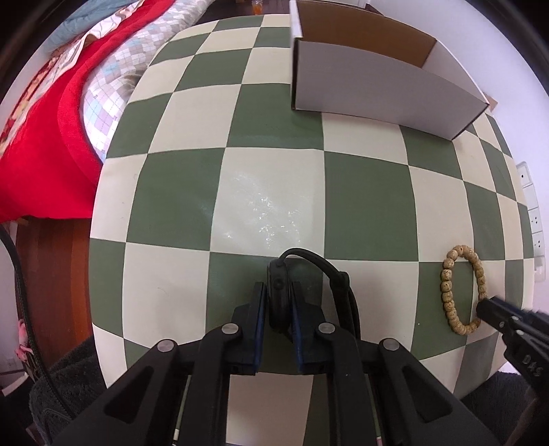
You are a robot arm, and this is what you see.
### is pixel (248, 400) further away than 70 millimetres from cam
Yep.

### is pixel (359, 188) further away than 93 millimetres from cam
Yep.

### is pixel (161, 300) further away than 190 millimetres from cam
Nope.

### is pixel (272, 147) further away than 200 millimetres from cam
Nope.

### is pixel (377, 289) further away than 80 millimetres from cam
Yep.

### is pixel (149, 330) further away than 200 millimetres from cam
Nope.

